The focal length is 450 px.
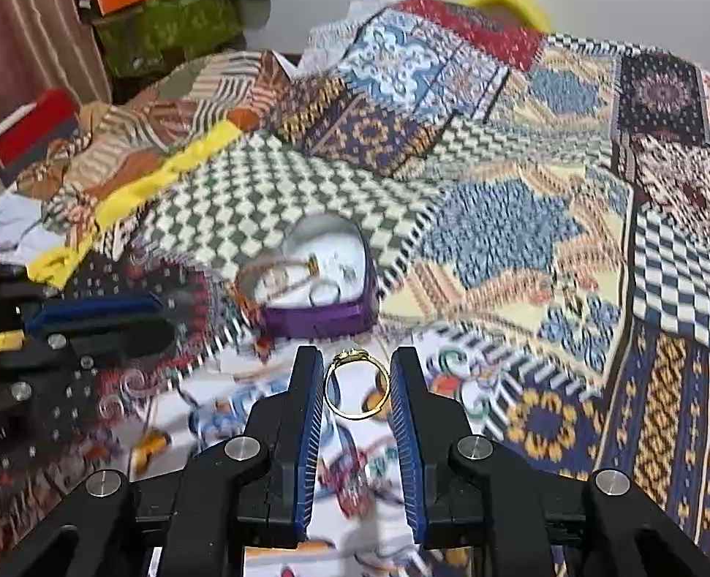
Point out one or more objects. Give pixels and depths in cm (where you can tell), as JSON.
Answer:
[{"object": "gold ring", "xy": [358, 384]}, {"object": "patchwork bedspread", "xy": [510, 221], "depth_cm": 35.7}]

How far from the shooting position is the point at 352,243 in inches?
13.42

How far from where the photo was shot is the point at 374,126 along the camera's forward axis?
1.713ft

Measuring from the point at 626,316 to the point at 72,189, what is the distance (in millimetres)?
915

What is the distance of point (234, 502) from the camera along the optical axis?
7.0cm

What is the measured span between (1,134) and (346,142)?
3.419 ft

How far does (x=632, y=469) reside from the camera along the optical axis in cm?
20.2

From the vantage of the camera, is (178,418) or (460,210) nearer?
(178,418)

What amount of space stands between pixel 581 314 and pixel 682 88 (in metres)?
0.538

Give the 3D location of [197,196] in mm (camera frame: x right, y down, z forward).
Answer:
(-157, -90, 423)

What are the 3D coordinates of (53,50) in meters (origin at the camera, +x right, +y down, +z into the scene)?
(-1.217, -0.930, 1.328)

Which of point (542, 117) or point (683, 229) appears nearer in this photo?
point (683, 229)

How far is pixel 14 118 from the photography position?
925 millimetres

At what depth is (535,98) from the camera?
0.572 metres

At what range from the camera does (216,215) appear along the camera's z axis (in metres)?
0.406

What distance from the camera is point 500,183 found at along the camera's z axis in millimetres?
389
